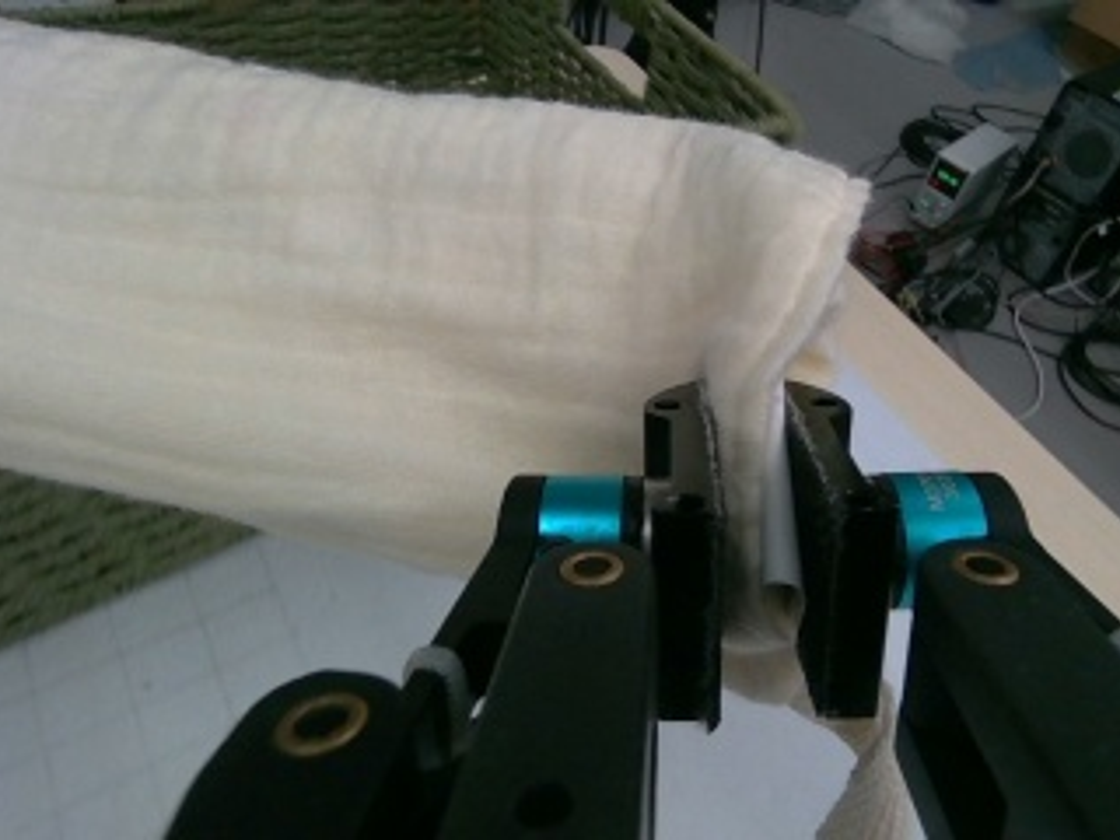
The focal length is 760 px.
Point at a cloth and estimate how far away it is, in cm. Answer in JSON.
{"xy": [313, 302], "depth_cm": 14.3}
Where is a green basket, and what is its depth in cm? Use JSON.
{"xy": [488, 47], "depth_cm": 44.9}
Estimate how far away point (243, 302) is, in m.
0.14
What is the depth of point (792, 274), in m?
0.11
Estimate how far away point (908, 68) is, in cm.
204.8
